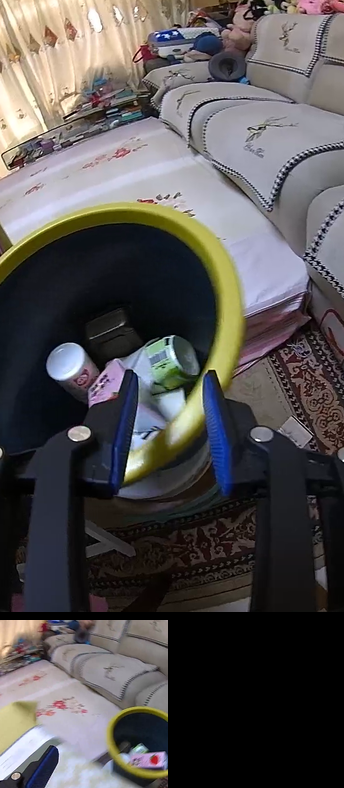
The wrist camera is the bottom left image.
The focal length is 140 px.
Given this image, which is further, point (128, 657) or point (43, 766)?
point (128, 657)

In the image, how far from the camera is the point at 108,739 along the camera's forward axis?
0.313 metres

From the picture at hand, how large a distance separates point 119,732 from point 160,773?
0.614ft

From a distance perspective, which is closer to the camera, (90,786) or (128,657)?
(90,786)

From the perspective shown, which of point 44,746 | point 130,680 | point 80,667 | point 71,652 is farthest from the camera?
point 71,652

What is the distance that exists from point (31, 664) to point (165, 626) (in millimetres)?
1994

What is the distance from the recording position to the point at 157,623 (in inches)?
43.46

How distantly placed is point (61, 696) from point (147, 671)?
2.726 feet

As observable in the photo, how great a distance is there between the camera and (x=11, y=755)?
233mm

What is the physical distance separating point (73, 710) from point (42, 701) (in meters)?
0.353

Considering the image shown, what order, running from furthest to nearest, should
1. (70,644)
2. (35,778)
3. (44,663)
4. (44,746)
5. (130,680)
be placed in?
1. (44,663)
2. (70,644)
3. (130,680)
4. (44,746)
5. (35,778)

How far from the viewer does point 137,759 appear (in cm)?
37.1

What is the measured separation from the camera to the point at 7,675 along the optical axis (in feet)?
6.230

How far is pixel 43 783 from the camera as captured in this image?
0.082 m

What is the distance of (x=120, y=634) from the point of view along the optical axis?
1.510 metres

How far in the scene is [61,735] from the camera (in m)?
0.930

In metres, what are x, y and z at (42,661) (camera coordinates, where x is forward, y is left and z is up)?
(2.154, 0.730, 0.706)

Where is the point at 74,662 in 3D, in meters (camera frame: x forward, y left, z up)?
(1.435, 0.114, 0.453)

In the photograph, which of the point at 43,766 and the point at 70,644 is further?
the point at 70,644

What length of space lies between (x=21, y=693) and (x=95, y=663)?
34.43 inches

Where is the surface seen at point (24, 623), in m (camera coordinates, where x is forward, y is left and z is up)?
(2.041, 1.200, 1.477)

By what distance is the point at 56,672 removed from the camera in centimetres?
177.7

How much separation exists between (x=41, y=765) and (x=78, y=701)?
45.03 inches
